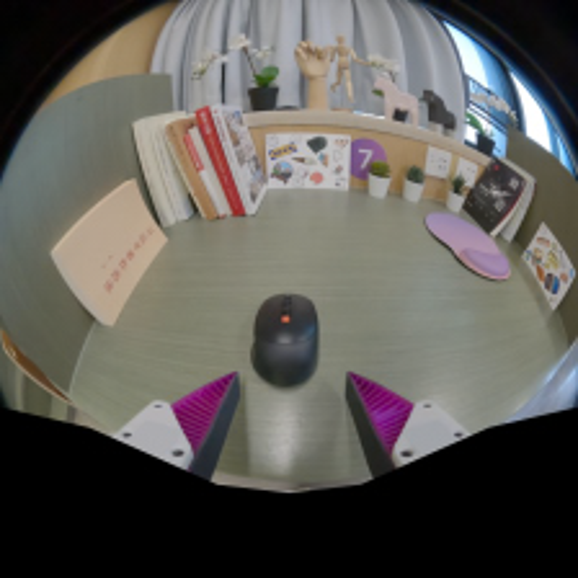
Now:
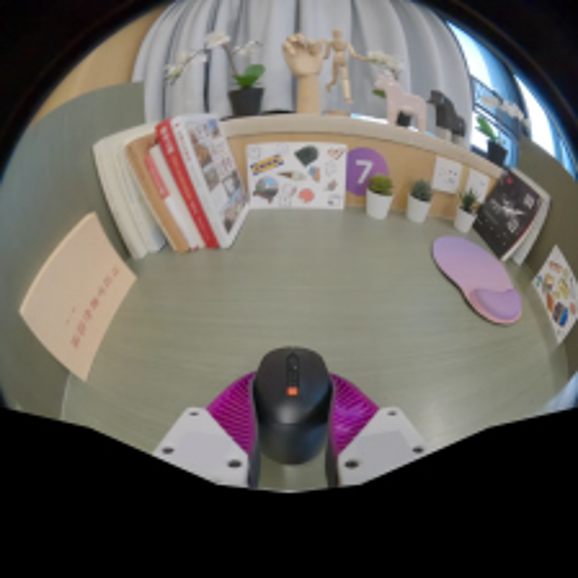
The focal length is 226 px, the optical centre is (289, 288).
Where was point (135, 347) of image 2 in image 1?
[171, 289]
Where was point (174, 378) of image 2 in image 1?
[211, 307]
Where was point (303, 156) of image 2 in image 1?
[313, 144]
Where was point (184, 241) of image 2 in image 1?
[213, 209]
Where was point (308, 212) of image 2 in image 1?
[318, 192]
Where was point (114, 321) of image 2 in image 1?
[147, 273]
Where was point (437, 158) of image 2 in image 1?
[428, 147]
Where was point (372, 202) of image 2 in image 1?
[373, 184]
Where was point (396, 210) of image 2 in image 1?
[393, 192]
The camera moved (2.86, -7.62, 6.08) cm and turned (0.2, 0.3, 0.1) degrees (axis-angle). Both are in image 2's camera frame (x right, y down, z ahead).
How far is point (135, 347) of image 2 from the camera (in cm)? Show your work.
In image 1: (171, 289)
Lens distortion: too large to triangulate
Depth ≈ 24.2 cm
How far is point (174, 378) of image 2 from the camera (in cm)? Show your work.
In image 1: (211, 307)
Lens distortion: too large to triangulate
Depth ≈ 21.7 cm
